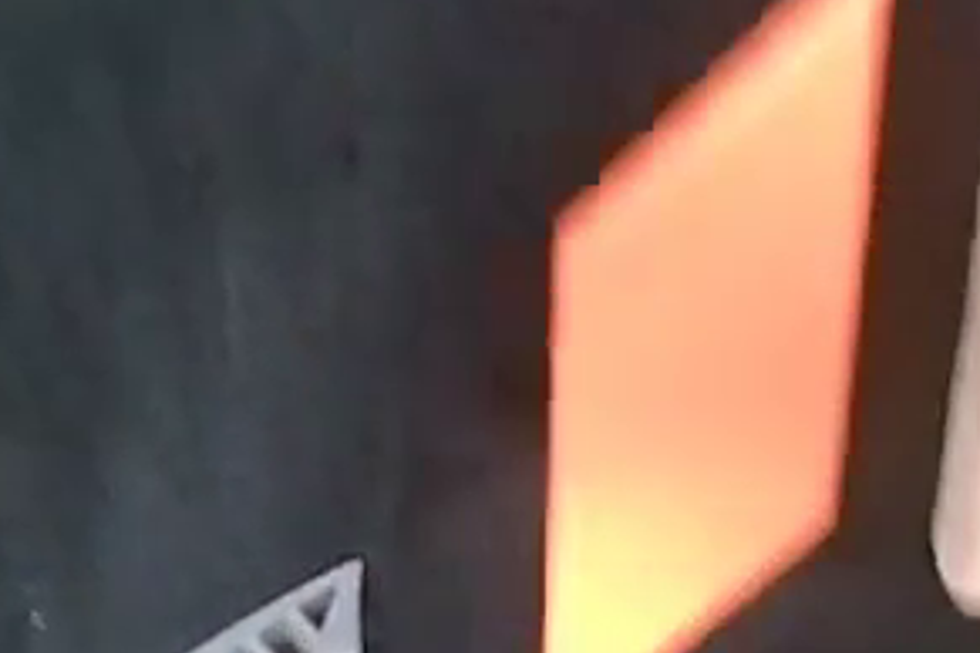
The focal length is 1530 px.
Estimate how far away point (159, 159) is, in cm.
12.7
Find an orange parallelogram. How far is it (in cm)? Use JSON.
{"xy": [712, 257], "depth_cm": 12.5}
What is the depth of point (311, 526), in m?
0.141
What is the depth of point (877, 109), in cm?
12.6
